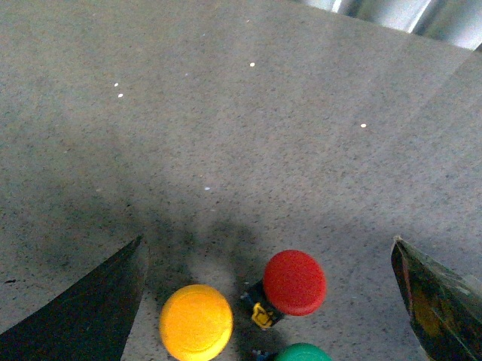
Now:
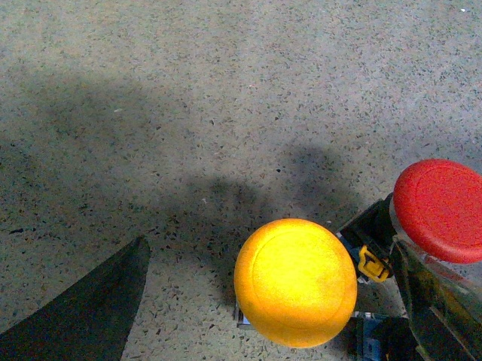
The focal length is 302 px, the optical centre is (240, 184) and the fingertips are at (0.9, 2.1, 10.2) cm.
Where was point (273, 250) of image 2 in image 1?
[183, 304]
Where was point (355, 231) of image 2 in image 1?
[253, 292]
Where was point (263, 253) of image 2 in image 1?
[177, 305]
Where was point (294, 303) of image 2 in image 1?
[190, 337]
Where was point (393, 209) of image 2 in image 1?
[264, 282]
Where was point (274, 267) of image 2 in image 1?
[180, 316]
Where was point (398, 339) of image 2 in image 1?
out of view
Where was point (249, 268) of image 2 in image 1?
[168, 314]
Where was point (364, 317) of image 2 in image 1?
[257, 353]
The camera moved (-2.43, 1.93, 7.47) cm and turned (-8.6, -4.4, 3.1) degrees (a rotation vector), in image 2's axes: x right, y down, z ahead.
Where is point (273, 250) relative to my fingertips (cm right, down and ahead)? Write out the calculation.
Match in image 1: (183, 304)
Lens distortion: small
Corrected for the turn = (183, 304) rotated by (8.6, 4.4, -3.1) degrees = (214, 255)
Parallax in x = 214 - 273 = -59 px
Pixels from centre = 214 - 240 = -26 px
Depth = (focal length · move right - pixels from centre · move ahead) / parallax = (302 · (-2.43) - (-26) · 7.47) / (-59) = (-733.86 - (-194.22)) / (-59) = -539.64 / (-59) = 9.1 cm
Right of the camera = (x - centre x) · depth / focal length = (273 - 240) · 9.1 / 302 = 1.0 cm
Down from the camera = (y - centre y) · depth / focal length = (250 - 184) · 9.1 / 302 = 2.0 cm
Offset = (right, down, depth) - fingertips = (1.0, 2.0, 9.1) - (0.9, 2.1, 10.2) = (0.1, -0.1, -1.1) cm
Between the fingers? yes
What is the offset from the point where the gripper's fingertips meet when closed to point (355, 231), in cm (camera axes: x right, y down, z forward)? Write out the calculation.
Match in image 1: (253, 292)
Lens distortion: small
Corrected for the turn = (253, 292) rotated by (8.6, 4.4, -3.1) degrees = (280, 242)
Parallax in x = 280 - 355 = -75 px
Pixels from centre = 280 - 240 = 40 px
Depth = (focal length · move right - pixels from centre · move ahead) / parallax = (302 · (-2.43) - 40 · 7.47) / (-75) = (-733.86 - 298.8) / (-75) = -1032.66 / (-75) = 13.8 cm
Right of the camera = (x - centre x) · depth / focal length = (355 - 240) · 13.8 / 302 = 5.3 cm
Down from the camera = (y - centre y) · depth / focal length = (231 - 184) · 13.8 / 302 = 2.1 cm
Offset = (right, down, depth) - fingertips = (5.3, 2.1, 13.8) - (0.9, 2.1, 10.2) = (4.4, 0.0, 3.6) cm
Between the fingers? no
